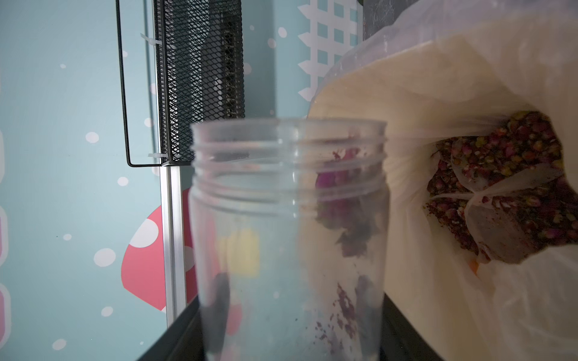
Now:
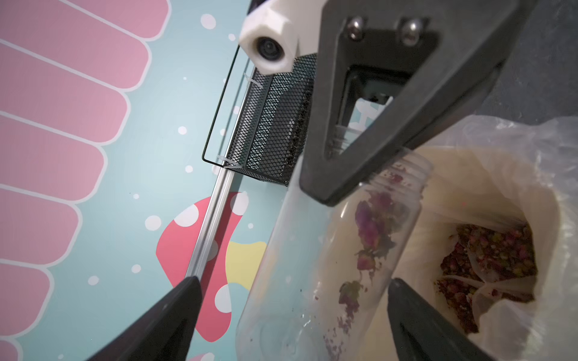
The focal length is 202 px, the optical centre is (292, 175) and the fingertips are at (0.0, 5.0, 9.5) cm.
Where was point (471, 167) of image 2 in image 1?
[456, 66]
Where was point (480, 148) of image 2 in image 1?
[477, 26]
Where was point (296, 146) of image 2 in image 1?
[235, 111]
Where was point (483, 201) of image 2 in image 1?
[464, 108]
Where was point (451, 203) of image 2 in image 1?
[429, 120]
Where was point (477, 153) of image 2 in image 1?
[471, 36]
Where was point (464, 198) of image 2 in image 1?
[445, 111]
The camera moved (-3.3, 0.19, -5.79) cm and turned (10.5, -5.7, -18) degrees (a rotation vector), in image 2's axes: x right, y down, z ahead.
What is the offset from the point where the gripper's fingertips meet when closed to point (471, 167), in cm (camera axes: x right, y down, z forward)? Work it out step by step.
Match in image 1: (456, 66)
Lens distortion: small
With the camera's turn undone = (456, 66) rotated by (-10.5, 5.7, 18) degrees = (503, 161)
Parallax in x = 503 - 471 = 32 px
Pixels from centre = 503 - 292 = 211 px
Depth = (focal length · move right - pixels from centre · move ahead) / parallax = (202 · (-3.3) - 211 · (-5.79)) / 32 = (-666.6 - (-1221.69)) / 32 = 555.09 / 32 = 17.3 cm
Right of the camera = (x - centre x) · depth / focal length = (471 - 292) · 17.3 / 202 = 15.3 cm
Down from the camera = (y - centre y) · depth / focal length = (167 - 175) · 17.3 / 202 = -0.7 cm
From the fingertips = (right, down, depth) - fingertips = (15.3, -0.7, 17.3) - (0.0, 5.0, 9.5) = (15.3, -5.7, 7.8) cm
Would closing now pinch that exact spot? no
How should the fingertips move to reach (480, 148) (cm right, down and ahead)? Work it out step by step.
Match in image 1: (477, 26)
Lens distortion: small
With the camera's turn undone = (477, 26) rotated by (-10.5, 5.7, 18) degrees = (532, 129)
Parallax in x = 532 - 480 = 52 px
Pixels from centre = 532 - 292 = 240 px
Depth = (focal length · move right - pixels from centre · move ahead) / parallax = (202 · (-3.3) - 240 · (-5.79)) / 52 = (-666.6 - (-1389.6)) / 52 = 723 / 52 = 13.9 cm
Right of the camera ≈ 13.0 cm
Down from the camera ≈ -1.7 cm
From the fingertips = (right, down, depth) - fingertips = (13.0, -1.7, 13.9) - (0.0, 5.0, 9.5) = (13.0, -6.7, 4.4) cm
Would closing now pinch that exact spot? no
